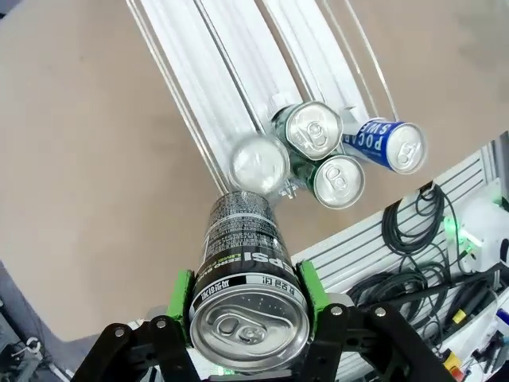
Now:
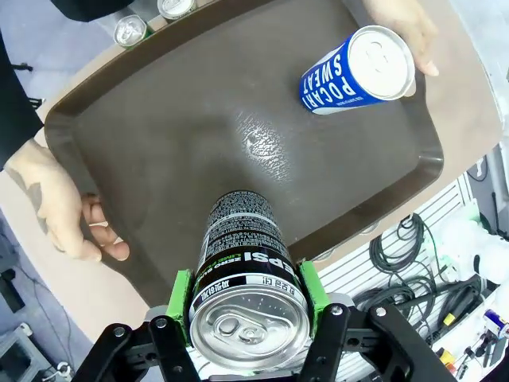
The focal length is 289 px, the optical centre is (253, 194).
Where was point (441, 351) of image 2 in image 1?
[448, 352]
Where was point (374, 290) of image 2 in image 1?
[383, 274]
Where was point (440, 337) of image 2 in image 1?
[447, 337]
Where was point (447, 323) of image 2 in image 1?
[456, 321]
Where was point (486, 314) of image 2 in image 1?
[497, 314]
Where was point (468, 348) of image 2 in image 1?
[476, 351]
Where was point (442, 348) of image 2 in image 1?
[449, 350]
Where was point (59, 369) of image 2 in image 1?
[28, 345]
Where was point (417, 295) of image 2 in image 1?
[429, 285]
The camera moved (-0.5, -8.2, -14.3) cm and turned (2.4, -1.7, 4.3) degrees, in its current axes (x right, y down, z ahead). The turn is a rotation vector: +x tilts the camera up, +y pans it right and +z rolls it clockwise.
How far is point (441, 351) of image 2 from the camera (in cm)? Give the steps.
In image 1: (448, 352)
Lens distortion: too large to triangulate
Depth by eye ≈ 74.9 cm
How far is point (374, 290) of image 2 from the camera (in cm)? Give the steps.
In image 1: (383, 274)
Lens distortion: too large to triangulate
Depth by eye ≈ 75.0 cm
